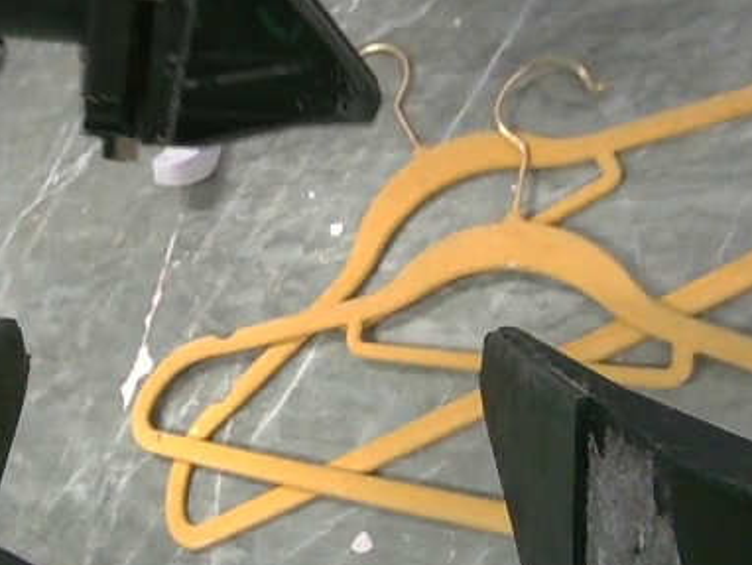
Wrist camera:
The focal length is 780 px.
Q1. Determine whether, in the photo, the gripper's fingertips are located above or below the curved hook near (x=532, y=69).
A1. below

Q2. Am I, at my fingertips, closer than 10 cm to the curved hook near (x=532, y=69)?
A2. no

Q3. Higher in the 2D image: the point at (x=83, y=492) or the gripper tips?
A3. the gripper tips

